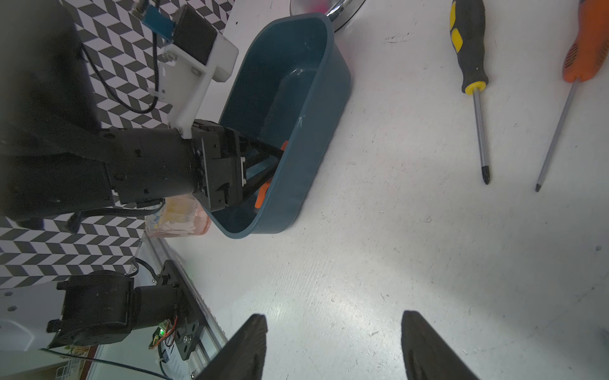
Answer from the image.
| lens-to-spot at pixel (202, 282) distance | 35.4 cm |
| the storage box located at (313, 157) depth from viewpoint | 24.3 cm |
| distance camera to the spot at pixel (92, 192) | 14.9 cm |
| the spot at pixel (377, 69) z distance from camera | 24.0 cm |
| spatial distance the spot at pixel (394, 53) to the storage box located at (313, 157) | 13.7 cm |
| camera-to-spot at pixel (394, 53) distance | 23.2 cm |
